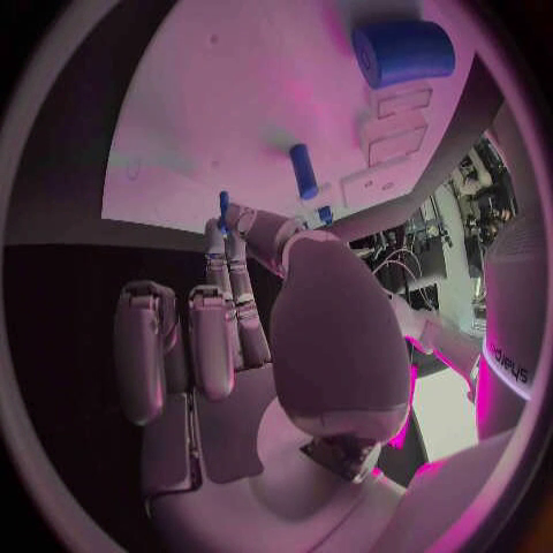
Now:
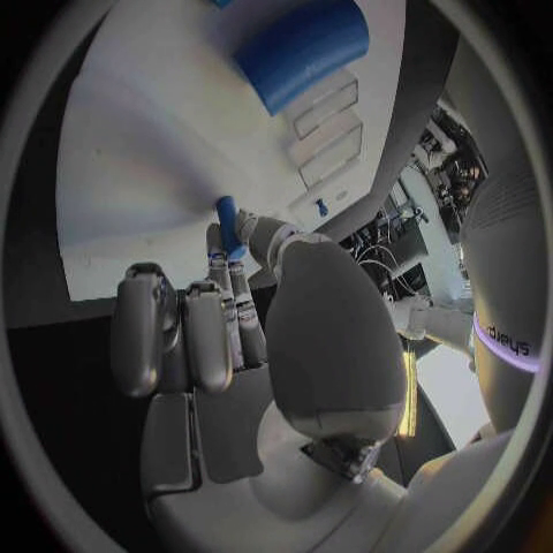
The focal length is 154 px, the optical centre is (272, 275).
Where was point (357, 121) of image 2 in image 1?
[423, 122]
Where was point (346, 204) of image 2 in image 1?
[388, 197]
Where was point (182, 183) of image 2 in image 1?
[269, 115]
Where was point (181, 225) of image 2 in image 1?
[249, 159]
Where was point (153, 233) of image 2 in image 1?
[219, 158]
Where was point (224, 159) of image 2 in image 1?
[312, 109]
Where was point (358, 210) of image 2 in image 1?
[394, 208]
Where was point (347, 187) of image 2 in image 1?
[394, 180]
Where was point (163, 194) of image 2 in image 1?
[247, 117]
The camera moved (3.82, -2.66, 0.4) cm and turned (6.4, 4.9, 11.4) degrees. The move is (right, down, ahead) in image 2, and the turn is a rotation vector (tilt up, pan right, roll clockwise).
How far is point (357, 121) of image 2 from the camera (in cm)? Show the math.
Match in image 1: (423, 122)
Lens distortion: too large to triangulate
Depth ≈ 9.2 cm
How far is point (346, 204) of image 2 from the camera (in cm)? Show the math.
Match in image 1: (388, 197)
Lens distortion: too large to triangulate
Depth ≈ 29.1 cm
